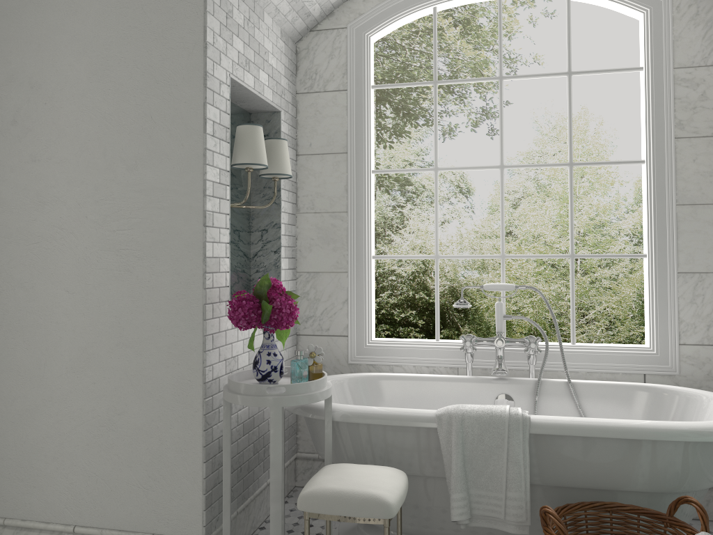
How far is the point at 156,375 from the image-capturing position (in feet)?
8.80

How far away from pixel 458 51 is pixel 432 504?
286 inches

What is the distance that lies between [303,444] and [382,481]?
1.67 m

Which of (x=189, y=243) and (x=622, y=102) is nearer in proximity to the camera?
(x=189, y=243)

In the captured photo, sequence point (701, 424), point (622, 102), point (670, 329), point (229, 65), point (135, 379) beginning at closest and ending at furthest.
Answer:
point (701, 424)
point (135, 379)
point (229, 65)
point (670, 329)
point (622, 102)

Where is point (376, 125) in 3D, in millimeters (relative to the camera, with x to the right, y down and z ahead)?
(288, -1690, 8954)

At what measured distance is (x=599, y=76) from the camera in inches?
326

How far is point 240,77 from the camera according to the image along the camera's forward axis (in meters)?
3.02

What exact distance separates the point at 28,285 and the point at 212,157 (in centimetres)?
106

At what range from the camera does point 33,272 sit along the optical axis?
2838mm

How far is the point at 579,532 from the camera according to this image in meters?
2.28

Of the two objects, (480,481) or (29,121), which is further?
(29,121)

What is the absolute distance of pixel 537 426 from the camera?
7.92ft

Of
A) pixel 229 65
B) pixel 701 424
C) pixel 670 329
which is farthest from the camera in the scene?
pixel 670 329

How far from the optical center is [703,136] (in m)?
3.32

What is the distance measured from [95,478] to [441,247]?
648 centimetres

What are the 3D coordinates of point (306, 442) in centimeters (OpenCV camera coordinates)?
(-31, 123, 377)

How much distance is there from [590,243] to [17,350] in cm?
717

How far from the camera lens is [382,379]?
3.38m

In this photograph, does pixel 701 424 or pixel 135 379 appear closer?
pixel 701 424

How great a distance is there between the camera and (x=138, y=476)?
2.69m

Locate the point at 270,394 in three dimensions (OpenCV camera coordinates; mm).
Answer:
(-331, 589, 2373)

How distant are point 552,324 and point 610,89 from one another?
3.24m
